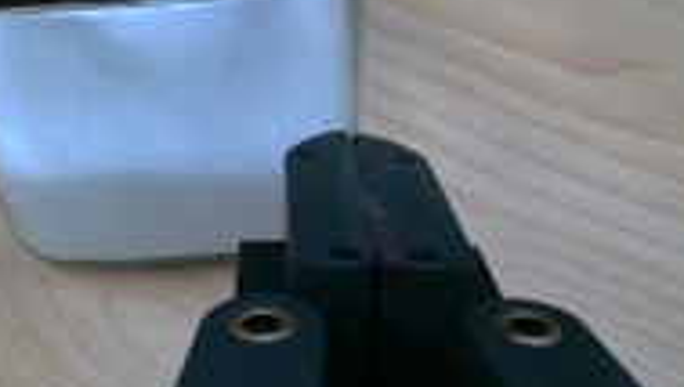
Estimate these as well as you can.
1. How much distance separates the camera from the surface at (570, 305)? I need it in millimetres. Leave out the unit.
153
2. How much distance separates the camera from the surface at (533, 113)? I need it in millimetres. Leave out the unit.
187
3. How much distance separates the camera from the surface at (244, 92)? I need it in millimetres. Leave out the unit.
126
